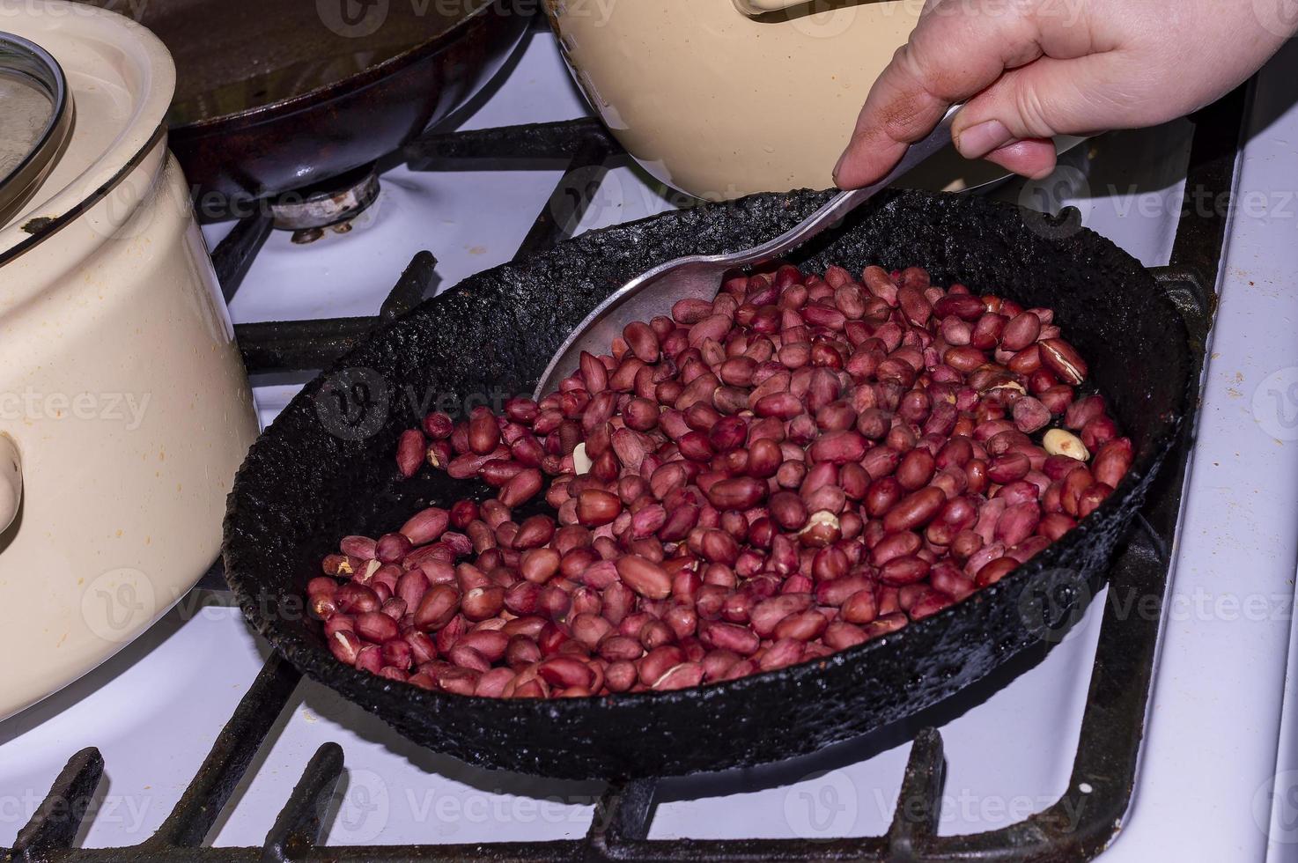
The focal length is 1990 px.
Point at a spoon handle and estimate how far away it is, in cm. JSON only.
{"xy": [848, 199], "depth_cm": 49.3}
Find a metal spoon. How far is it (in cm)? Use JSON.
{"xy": [711, 269], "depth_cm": 52.8}
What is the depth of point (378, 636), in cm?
46.1
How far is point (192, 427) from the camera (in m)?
0.476
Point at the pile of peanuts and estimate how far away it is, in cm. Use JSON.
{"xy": [735, 493], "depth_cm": 46.6}
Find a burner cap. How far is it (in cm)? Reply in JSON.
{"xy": [326, 202], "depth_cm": 62.7}
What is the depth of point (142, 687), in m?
0.505
